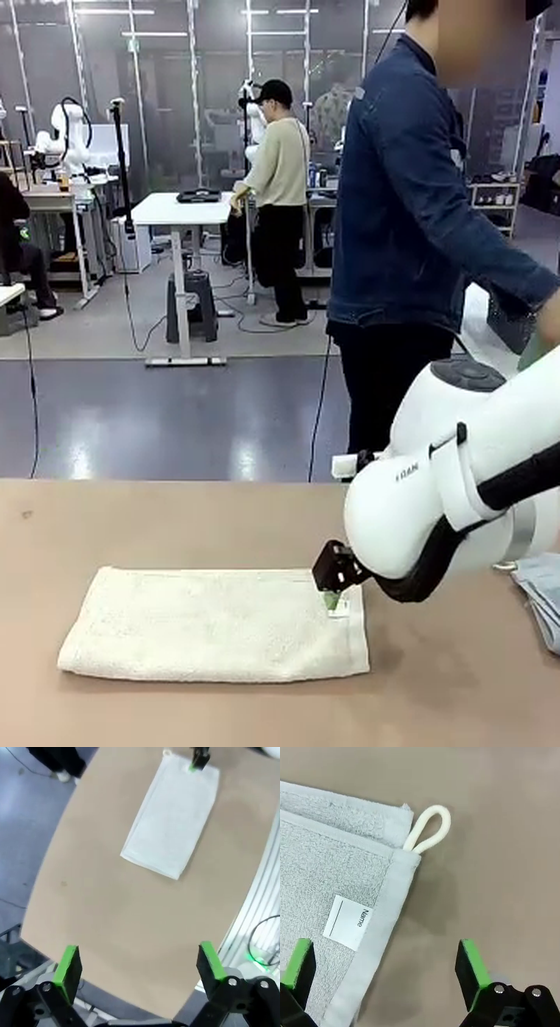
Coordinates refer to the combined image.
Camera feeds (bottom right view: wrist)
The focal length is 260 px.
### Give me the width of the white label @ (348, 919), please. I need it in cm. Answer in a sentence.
The true width of the white label @ (348, 919) is 2.7 cm.

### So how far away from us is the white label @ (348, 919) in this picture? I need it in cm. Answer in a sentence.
The white label @ (348, 919) sits 17.0 cm from the camera.

